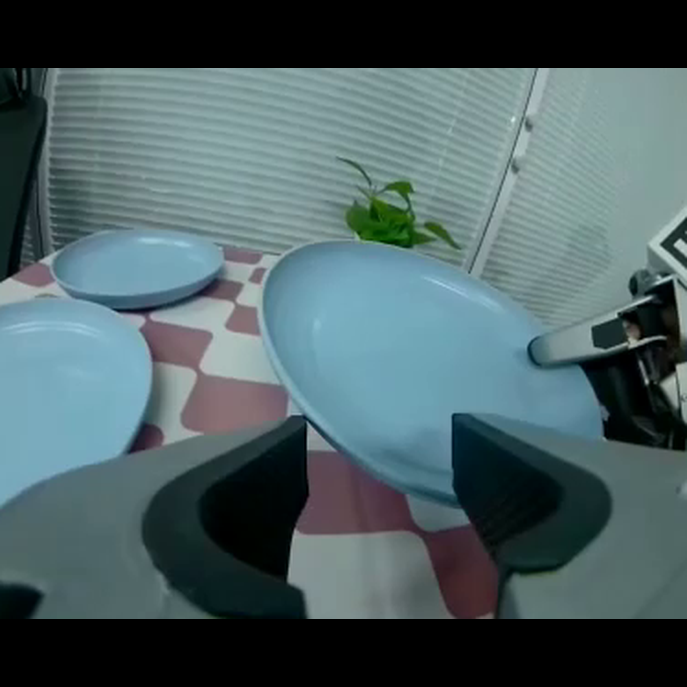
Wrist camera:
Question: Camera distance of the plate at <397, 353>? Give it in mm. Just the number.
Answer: 163

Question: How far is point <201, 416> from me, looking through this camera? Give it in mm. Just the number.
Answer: 229

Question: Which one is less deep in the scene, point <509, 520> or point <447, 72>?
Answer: point <509, 520>

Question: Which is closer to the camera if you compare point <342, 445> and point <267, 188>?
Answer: point <342, 445>

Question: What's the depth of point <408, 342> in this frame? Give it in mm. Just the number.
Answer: 173

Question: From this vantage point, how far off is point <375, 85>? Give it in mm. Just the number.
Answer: 395

